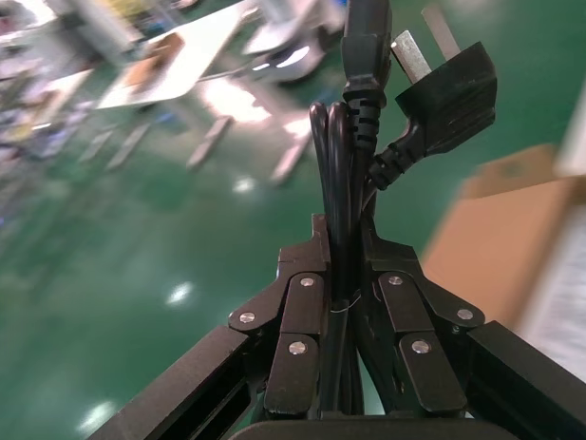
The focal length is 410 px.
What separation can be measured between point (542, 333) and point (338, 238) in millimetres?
397

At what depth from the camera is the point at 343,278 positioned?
14.4 centimetres

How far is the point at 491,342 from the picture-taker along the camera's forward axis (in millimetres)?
94

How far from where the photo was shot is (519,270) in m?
0.442

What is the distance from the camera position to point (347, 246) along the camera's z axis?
0.471 ft

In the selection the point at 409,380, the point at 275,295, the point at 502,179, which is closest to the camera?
the point at 409,380

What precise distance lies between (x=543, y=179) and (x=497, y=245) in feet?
0.322

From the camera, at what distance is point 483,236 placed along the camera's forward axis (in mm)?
521

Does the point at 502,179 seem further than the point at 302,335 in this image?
Yes

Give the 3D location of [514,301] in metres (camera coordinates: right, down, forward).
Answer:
(0.242, 0.089, 0.435)

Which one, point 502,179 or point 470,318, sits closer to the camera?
point 470,318

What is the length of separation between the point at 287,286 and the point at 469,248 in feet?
1.556

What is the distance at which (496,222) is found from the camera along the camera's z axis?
0.512m

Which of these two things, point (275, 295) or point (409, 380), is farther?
point (275, 295)

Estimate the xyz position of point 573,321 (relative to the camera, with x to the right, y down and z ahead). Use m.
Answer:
(0.294, 0.107, 0.412)

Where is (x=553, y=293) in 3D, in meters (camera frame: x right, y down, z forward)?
(0.288, 0.081, 0.438)

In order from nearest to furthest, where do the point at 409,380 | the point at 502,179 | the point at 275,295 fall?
1. the point at 409,380
2. the point at 275,295
3. the point at 502,179

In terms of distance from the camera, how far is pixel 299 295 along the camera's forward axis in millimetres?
114

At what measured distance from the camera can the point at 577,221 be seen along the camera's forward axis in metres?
0.454

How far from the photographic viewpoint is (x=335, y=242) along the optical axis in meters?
0.145

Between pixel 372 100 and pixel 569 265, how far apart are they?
413 millimetres

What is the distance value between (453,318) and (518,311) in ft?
1.306
